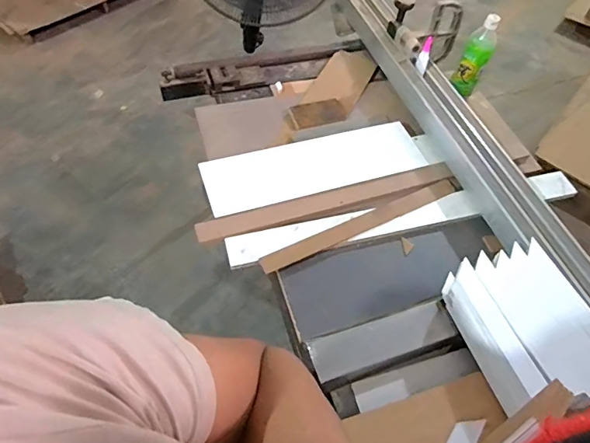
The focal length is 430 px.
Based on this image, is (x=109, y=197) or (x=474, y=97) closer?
(x=474, y=97)

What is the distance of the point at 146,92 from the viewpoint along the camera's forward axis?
7.439ft

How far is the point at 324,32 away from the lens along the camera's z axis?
1.275 m

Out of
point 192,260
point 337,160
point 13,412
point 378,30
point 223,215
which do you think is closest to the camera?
point 13,412

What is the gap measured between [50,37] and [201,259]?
5.434ft

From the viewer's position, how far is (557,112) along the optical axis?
2279 millimetres

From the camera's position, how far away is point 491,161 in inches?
38.74

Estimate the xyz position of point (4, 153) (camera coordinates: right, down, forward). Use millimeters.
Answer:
(-1350, -315, 2004)

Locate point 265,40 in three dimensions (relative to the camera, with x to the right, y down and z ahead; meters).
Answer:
(-0.092, -0.559, 1.332)

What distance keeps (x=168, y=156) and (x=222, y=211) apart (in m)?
1.171

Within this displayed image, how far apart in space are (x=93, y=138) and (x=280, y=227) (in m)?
1.666

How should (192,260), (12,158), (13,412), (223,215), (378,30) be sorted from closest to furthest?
(13,412)
(223,215)
(378,30)
(192,260)
(12,158)

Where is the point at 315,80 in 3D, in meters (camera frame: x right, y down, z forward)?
(0.054, -0.369, 1.131)

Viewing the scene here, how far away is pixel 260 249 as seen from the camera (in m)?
0.830

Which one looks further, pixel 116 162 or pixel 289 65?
pixel 116 162

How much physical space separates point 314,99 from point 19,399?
0.995 m

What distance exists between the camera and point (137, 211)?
5.949ft

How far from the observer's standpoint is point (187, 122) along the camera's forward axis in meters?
2.082

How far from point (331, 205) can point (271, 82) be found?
1.418 ft

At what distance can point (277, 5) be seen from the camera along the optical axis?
1263mm

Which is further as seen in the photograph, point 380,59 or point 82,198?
point 82,198

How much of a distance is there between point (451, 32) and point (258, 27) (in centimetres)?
57.0

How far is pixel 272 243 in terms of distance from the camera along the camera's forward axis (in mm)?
839
